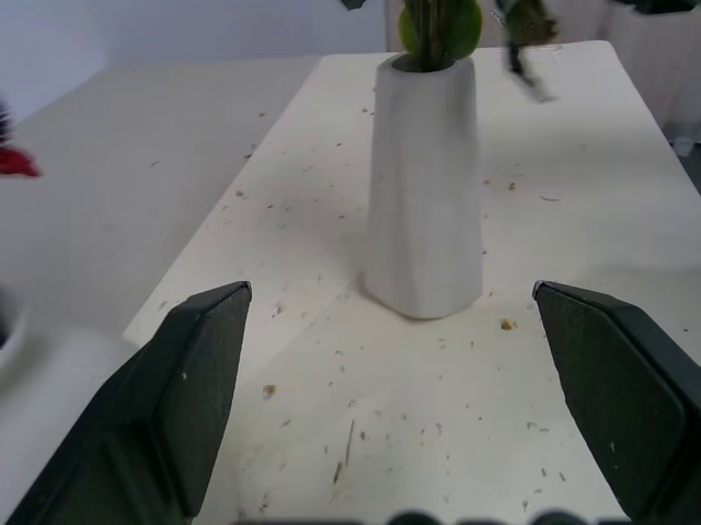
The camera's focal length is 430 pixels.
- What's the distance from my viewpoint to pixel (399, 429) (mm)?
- ~219 mm.
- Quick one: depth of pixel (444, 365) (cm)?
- ~24 cm.
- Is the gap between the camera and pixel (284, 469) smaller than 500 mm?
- Yes.
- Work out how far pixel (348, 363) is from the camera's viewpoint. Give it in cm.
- ~25 cm.
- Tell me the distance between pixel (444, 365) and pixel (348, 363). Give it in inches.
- ~2 in.
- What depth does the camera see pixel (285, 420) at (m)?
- ~0.23 m.
